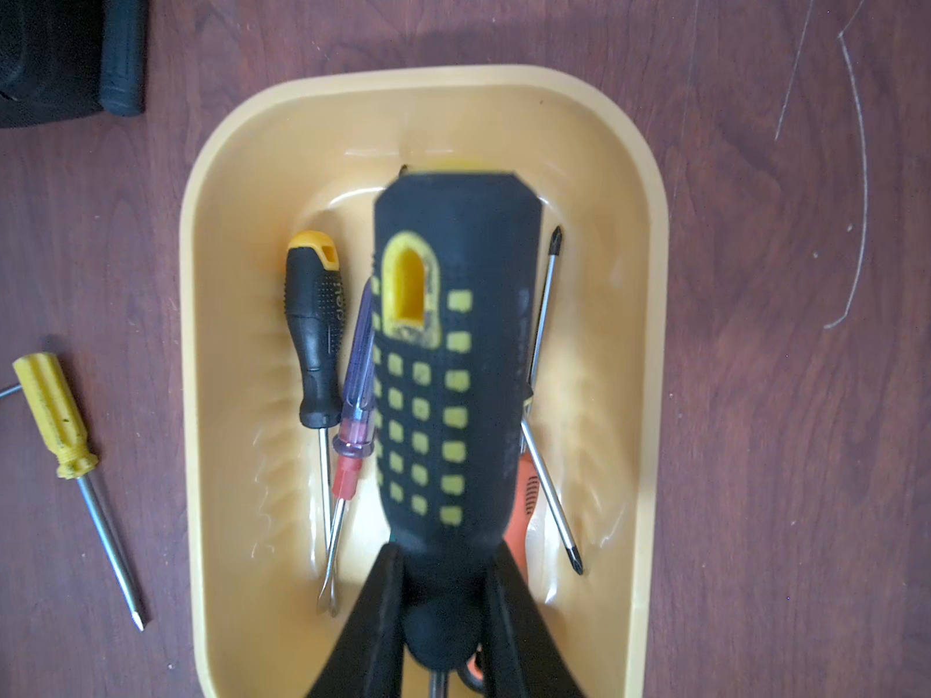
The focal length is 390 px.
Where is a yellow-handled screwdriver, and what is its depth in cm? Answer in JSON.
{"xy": [47, 391], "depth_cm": 21.8}
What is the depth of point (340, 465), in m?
0.19
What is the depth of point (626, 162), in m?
0.12
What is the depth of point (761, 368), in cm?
18.0
